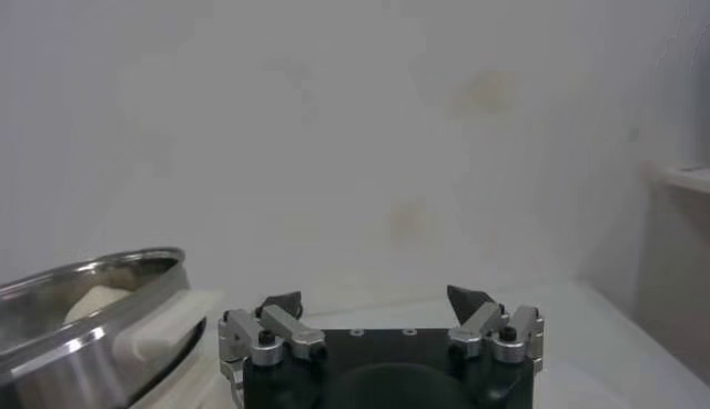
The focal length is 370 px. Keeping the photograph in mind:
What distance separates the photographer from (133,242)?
68.3 centimetres

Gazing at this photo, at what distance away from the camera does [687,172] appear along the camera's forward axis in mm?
501

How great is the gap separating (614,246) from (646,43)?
295 mm

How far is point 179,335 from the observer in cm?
26.4

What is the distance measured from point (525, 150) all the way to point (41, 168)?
0.856 metres

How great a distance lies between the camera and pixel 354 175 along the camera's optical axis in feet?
1.927

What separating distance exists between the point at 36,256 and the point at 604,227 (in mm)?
1035

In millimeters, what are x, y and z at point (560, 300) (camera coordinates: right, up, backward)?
(301, -132, -539)

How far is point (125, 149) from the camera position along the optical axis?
0.646m

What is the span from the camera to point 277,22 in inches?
21.83

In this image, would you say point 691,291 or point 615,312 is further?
point 691,291

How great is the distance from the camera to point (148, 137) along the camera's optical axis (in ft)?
2.076

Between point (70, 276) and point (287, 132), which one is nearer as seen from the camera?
point (70, 276)

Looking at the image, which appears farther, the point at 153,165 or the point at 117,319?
the point at 153,165

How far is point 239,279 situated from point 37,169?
1.437 feet

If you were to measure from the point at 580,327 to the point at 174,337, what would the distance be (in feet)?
1.556

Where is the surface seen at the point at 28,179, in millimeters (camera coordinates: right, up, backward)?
(-625, 60, -685)

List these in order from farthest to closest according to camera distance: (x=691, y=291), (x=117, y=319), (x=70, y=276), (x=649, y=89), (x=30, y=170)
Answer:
1. (x=30, y=170)
2. (x=691, y=291)
3. (x=649, y=89)
4. (x=70, y=276)
5. (x=117, y=319)

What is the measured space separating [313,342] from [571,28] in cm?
57.3

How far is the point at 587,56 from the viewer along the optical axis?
515mm

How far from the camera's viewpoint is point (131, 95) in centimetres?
60.2

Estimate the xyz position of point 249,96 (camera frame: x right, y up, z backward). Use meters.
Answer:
(-0.173, 0.182, -0.578)

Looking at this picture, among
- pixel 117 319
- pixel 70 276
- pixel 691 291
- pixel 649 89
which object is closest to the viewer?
pixel 117 319
